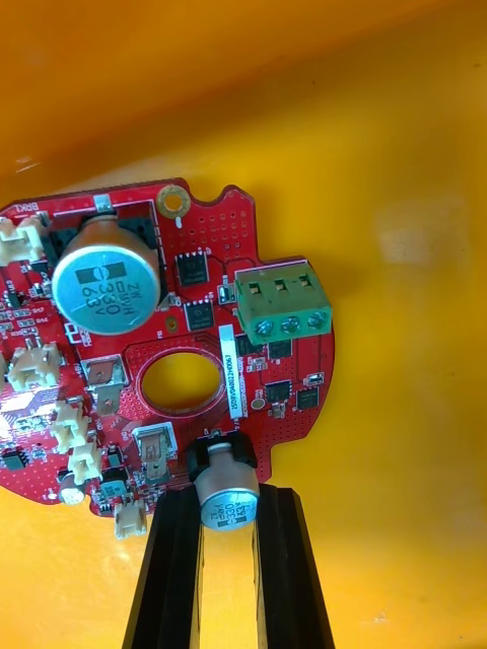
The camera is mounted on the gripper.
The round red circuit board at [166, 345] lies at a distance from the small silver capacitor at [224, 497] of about 0.036 m.
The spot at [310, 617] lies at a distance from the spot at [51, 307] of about 0.075 m.
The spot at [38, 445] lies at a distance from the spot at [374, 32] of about 0.113 m.
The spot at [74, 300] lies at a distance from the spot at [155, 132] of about 0.038 m.
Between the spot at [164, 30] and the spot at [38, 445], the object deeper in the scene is the spot at [38, 445].
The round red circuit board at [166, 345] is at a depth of 0.088 m.
